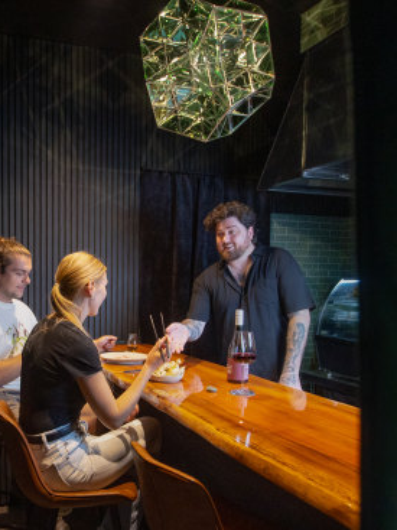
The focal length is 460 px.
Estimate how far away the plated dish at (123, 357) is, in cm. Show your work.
Edge pixels: (100, 357), (146, 357)
Physical size ≈ 28.1 cm
Size in pixels = 146 - 100 = 46 px
Distance from the camera = focal length · physical size / size in pixels = 460 · 28.1 / 46 = 281.0 cm
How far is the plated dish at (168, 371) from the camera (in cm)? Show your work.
Edge pixels: (152, 374), (184, 374)
Physical size ≈ 15.5 cm
Size in pixels = 184 - 152 = 32 px
Distance from the camera = focal length · physical size / size in pixels = 460 · 15.5 / 32 = 222.8 cm
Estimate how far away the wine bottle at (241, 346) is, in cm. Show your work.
Edge pixels: (244, 310), (232, 383)
Physical size ≈ 33.6 cm
Size in pixels = √((244 - 232)² + (383 - 310)²) = 74 px
Distance from the camera = focal length · physical size / size in pixels = 460 · 33.6 / 74 = 208.9 cm
